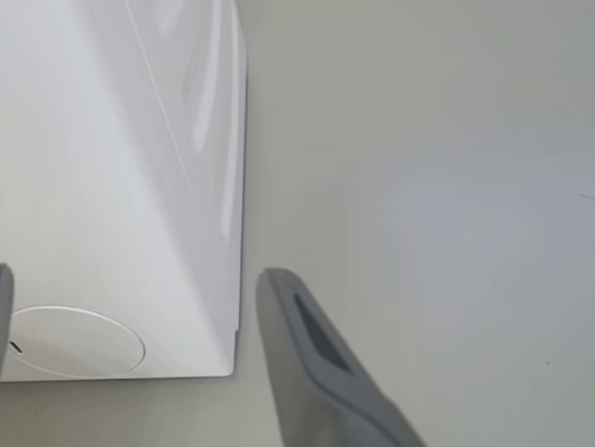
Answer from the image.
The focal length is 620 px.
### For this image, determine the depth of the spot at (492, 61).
Roughly 62.8 centimetres

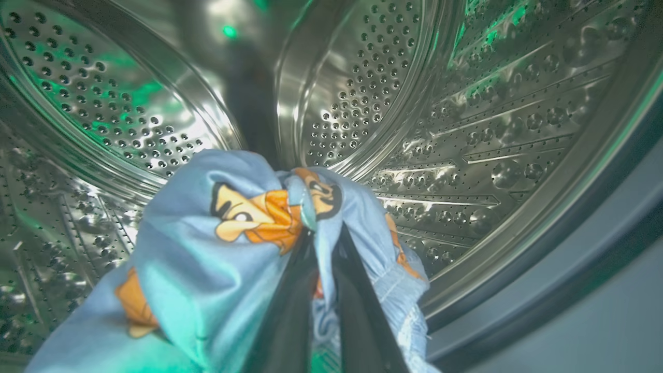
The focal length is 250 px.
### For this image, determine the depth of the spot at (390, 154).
Roughly 36.7 centimetres

